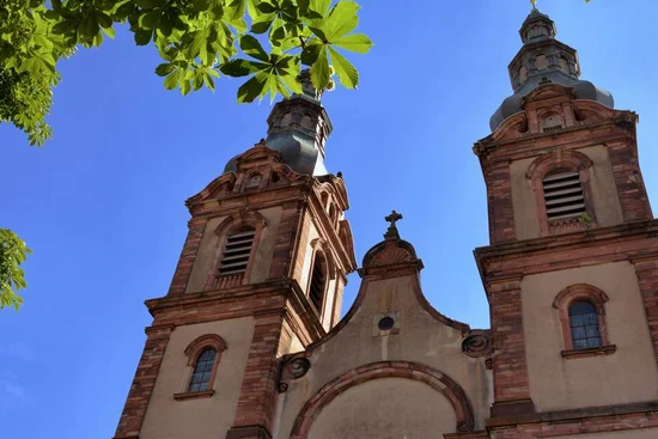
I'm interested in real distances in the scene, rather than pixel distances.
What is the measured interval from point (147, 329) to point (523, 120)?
1367 cm

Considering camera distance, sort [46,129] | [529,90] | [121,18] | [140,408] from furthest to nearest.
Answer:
1. [529,90]
2. [140,408]
3. [46,129]
4. [121,18]

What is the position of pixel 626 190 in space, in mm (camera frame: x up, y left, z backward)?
(796, -8246, -20753)

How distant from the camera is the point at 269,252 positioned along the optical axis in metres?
23.9

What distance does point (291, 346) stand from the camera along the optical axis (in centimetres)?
2191

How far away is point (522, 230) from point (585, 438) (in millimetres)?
6989

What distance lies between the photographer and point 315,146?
31100 millimetres

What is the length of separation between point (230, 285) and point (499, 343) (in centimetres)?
900

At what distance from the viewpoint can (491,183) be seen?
22711 mm

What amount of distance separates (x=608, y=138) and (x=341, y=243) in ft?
35.9

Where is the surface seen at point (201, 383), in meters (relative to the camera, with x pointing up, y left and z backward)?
(-4.53, 3.52, -20.81)

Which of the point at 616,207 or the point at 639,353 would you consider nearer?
the point at 639,353

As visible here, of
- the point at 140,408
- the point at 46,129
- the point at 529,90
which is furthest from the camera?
the point at 529,90

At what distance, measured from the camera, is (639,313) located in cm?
1753

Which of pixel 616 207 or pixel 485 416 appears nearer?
pixel 485 416

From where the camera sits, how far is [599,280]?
1863cm

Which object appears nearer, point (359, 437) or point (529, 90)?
point (359, 437)

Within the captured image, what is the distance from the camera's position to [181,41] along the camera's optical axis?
651 cm

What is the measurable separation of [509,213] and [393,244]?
3518 millimetres

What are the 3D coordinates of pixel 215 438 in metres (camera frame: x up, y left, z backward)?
(-5.50, 2.84, -18.93)

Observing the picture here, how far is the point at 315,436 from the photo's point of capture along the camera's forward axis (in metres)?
18.5

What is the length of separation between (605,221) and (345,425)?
8875 mm

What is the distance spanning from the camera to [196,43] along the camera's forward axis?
617 cm
